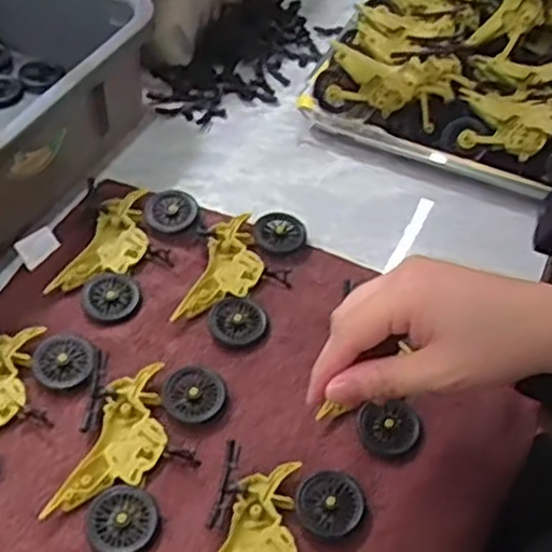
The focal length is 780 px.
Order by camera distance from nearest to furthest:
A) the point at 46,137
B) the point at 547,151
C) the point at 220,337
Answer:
the point at 220,337
the point at 46,137
the point at 547,151

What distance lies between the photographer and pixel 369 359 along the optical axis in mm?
382

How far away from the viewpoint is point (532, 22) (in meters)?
0.691

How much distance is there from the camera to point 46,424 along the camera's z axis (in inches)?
18.27

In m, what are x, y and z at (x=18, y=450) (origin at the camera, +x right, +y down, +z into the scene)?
(-0.148, 0.100, 0.455)

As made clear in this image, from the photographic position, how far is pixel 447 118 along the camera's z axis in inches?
25.02

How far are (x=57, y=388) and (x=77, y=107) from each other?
0.209 metres

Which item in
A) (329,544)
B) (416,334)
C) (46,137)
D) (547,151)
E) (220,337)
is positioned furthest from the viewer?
(547,151)

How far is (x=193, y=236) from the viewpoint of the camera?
0.555 m

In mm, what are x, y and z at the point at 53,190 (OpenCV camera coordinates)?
(-168, -65, 592)

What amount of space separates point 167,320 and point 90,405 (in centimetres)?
8.0

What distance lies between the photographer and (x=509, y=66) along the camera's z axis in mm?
655

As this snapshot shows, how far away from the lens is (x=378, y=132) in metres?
0.634

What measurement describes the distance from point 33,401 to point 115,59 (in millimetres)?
257

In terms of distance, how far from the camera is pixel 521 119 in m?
0.617

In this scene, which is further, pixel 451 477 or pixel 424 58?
pixel 424 58

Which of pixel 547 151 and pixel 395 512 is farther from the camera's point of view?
pixel 547 151

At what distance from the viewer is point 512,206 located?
600 mm

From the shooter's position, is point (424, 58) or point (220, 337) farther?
point (424, 58)

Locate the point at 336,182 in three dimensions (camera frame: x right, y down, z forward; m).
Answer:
(0.049, -0.075, 0.621)

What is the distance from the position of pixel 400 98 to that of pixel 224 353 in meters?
0.270

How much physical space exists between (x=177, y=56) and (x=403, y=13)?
0.217 metres

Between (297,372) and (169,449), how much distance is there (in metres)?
0.094
